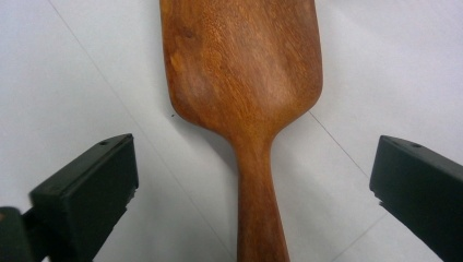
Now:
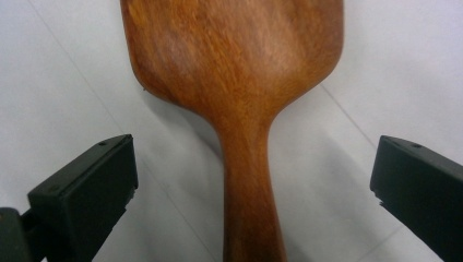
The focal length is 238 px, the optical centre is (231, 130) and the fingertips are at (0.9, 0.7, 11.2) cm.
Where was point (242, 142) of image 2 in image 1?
[252, 154]
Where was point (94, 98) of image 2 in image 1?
[132, 122]
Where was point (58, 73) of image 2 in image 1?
[104, 103]
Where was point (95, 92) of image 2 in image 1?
[133, 117]
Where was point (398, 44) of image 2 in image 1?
[366, 81]
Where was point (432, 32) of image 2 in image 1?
[391, 72]
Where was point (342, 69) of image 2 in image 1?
[325, 101]
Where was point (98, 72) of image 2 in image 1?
[136, 103]
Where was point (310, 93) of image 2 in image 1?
[301, 119]
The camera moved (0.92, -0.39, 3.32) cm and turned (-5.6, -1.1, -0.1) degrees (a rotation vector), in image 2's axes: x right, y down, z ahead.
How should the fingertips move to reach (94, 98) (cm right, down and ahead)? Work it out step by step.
Same point in image 1: (132, 122)
Lens distortion: small
Corrected for the turn = (132, 122) rotated by (5.6, 1.1, 0.1) degrees = (137, 99)
Parallax in x = 137 − 94 = 43 px
Pixels from centre = 137 − 231 = -94 px
Depth = (focal length × move right − pixels from centre × move ahead) ÷ parallax = (238 × 0.92 − (-94) × 3.32) ÷ 43 = (218.96 − (-312.08)) ÷ 43 = 531.04 ÷ 43 = 12.3 cm
Right of the camera = (x − centre x) × depth ÷ focal length = (94 − 231) × 12.3 ÷ 238 = -7.1 cm
Down from the camera = (y − centre y) × depth ÷ focal length = (98 − 130) × 12.3 ÷ 238 = -1.7 cm
From the fingertips = (right, down, depth) − fingertips = (-7.1, -1.7, 12.3) − (0.9, 0.7, 11.2) = (-8.0, -2.4, 1.1) cm
Between the fingers? no
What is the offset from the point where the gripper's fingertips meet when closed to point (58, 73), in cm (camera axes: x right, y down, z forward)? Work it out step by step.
Same point in image 1: (104, 103)
Lens distortion: small
Corrected for the turn = (104, 103) rotated by (5.6, 1.1, 0.1) degrees = (108, 79)
Parallax in x = 108 − 58 = 50 px
Pixels from centre = 108 − 231 = -123 px
Depth = (focal length × move right − pixels from centre × move ahead) ÷ parallax = (238 × 0.92 − (-123) × 3.32) ÷ 50 = (218.96 − (-408.36)) ÷ 50 = 627.32 ÷ 50 = 12.5 cm
Right of the camera = (x − centre x) × depth ÷ focal length = (58 − 231) × 12.5 ÷ 238 = -9.1 cm
Down from the camera = (y − centre y) × depth ÷ focal length = (73 − 130) × 12.5 ÷ 238 = -3.0 cm
From the fingertips = (right, down, depth) − fingertips = (-9.1, -3.0, 12.5) − (0.9, 0.7, 11.2) = (-10.0, -3.7, 1.3) cm
Between the fingers? no
